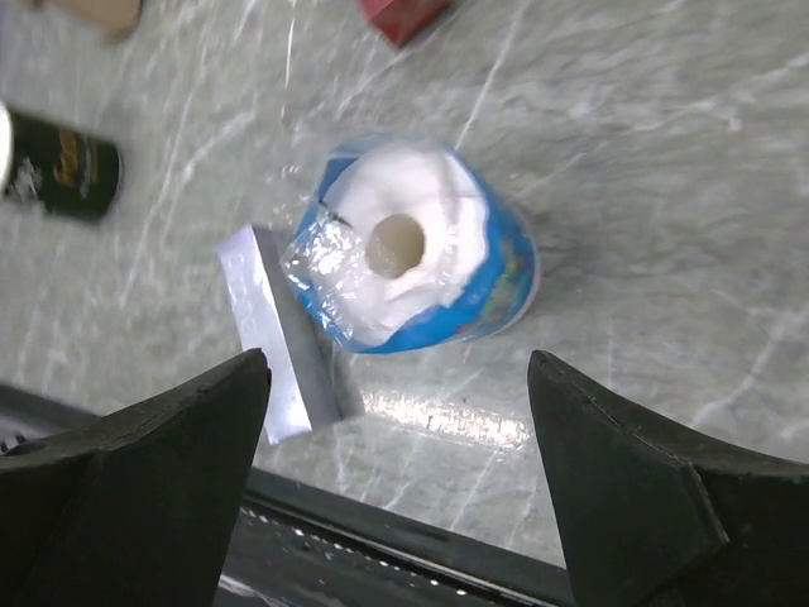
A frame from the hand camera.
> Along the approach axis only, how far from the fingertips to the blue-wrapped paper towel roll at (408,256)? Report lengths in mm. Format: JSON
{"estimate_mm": 96}
